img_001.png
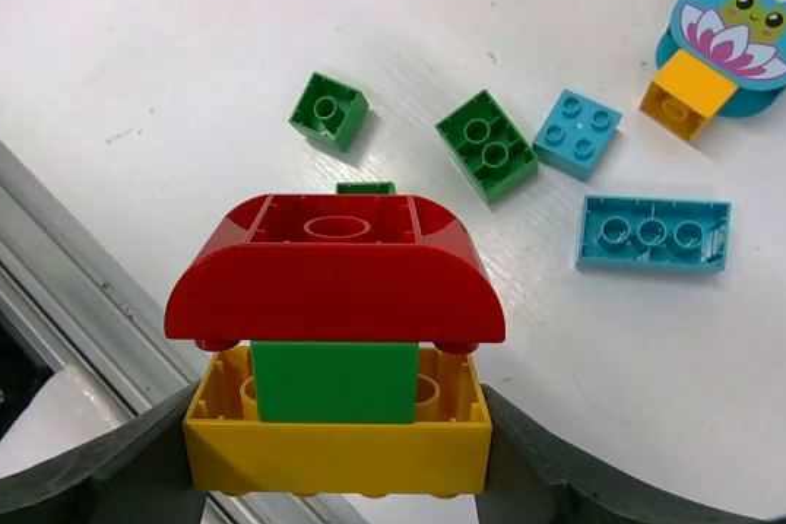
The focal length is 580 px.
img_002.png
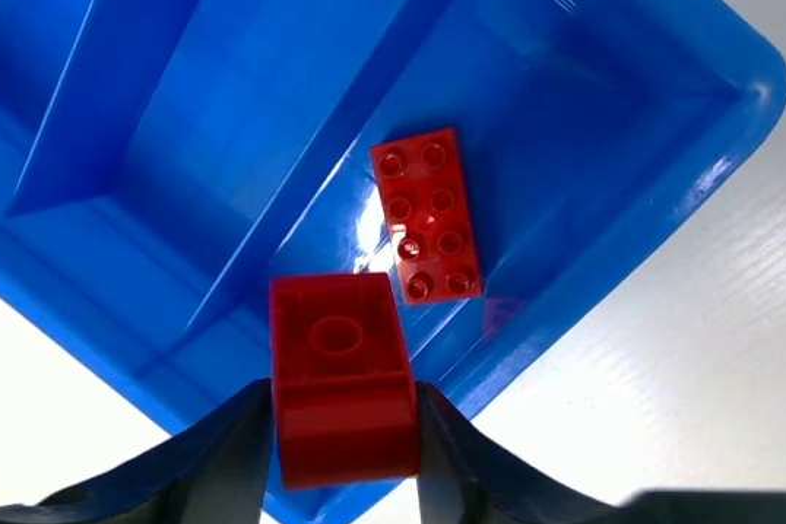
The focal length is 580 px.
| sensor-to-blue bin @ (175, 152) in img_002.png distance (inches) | 10.0 |
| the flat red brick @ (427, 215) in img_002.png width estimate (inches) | 1.2 |
